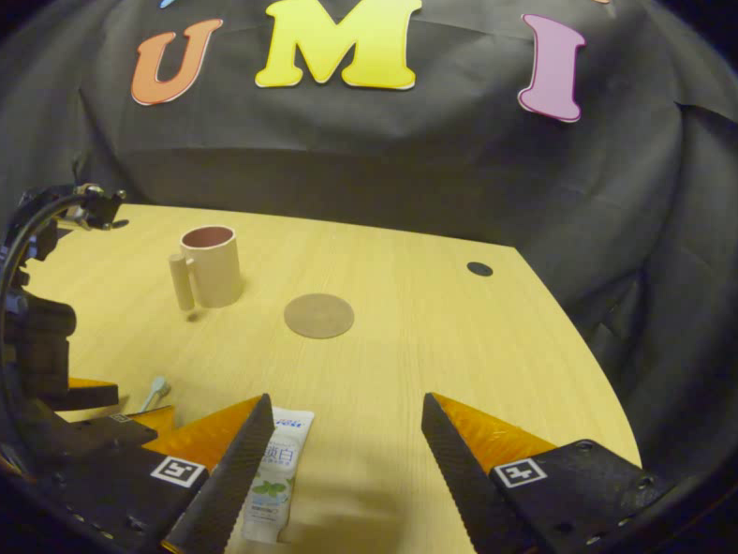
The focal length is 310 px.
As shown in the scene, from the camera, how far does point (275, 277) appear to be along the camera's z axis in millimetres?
438

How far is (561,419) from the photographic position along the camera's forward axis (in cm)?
25.4

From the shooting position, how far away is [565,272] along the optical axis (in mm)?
655

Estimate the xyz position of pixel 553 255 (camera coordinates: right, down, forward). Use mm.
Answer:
(456, -57, 641)

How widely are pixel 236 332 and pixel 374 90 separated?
0.540 metres

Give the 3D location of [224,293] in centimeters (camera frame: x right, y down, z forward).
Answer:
(-18.7, 2.6, 35.7)

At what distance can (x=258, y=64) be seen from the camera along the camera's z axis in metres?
0.460

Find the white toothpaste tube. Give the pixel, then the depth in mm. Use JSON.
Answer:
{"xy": [279, 473], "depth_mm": 182}

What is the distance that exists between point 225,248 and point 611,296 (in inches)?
37.42

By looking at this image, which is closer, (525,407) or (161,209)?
(525,407)

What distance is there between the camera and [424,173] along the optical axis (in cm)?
56.8

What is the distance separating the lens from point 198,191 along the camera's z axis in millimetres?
617

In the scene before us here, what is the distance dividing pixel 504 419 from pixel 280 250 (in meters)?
0.447

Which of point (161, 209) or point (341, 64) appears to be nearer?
point (341, 64)

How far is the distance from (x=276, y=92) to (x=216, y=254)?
0.443 m

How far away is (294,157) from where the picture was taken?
0.562 m

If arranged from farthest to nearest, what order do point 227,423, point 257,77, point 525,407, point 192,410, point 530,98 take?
point 257,77 > point 530,98 > point 525,407 > point 192,410 > point 227,423

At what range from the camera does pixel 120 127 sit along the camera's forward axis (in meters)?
0.516
